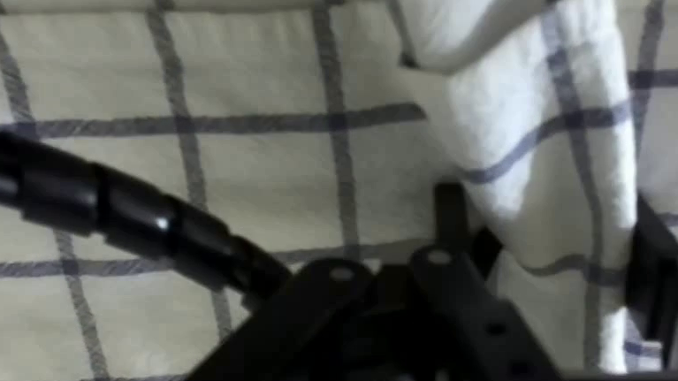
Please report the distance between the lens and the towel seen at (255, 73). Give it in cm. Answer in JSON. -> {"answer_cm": 15.0}
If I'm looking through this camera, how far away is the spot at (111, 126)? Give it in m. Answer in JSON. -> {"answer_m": 0.160}
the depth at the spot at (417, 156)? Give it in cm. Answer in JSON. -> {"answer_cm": 15.5}
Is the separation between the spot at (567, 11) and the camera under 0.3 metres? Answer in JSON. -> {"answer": true}
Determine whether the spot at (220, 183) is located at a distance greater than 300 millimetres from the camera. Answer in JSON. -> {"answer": false}
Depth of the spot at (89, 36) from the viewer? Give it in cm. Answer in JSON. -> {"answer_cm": 15.0}
